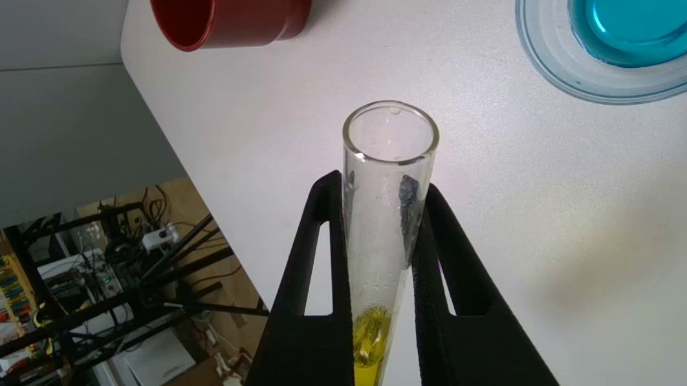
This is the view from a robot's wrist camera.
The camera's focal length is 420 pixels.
Q1. Can you tell how far point <495, 37> is from the camera?
A1. 0.240 metres.

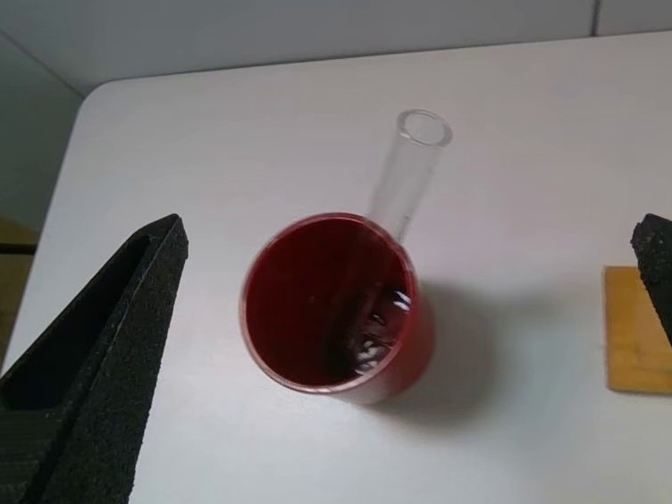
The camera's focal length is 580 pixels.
Q2. Can you tell how far point <64, 185> is from the camera?
A2. 0.461 metres.

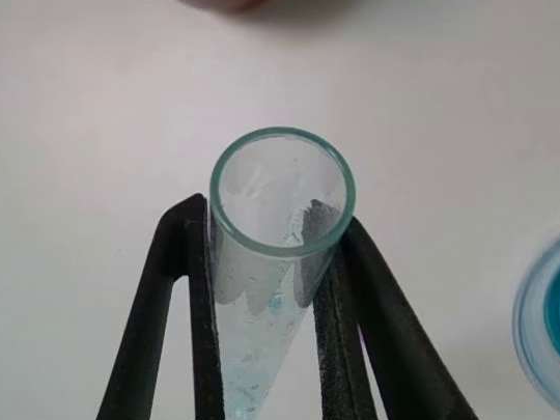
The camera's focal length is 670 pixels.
Q3. Can you tell how far point <429, 304> is from the camera?
A3. 0.332 metres.

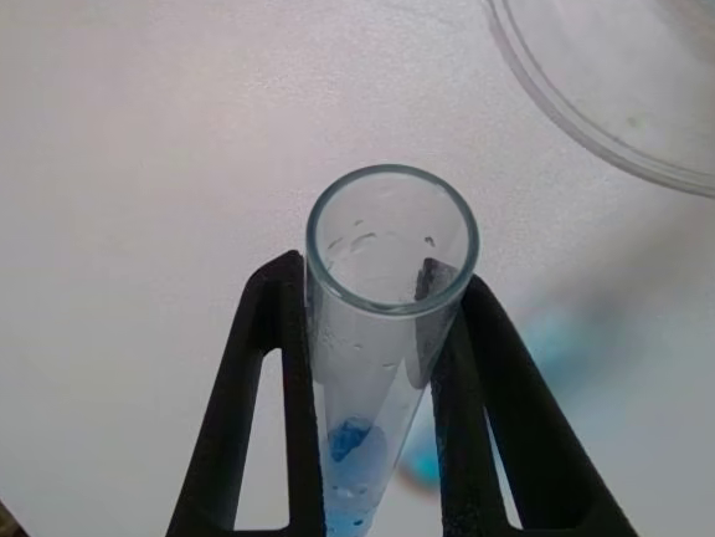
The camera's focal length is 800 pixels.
Q4. Can you tell how far point <611, 143> is from the camera?
A4. 0.139 metres.

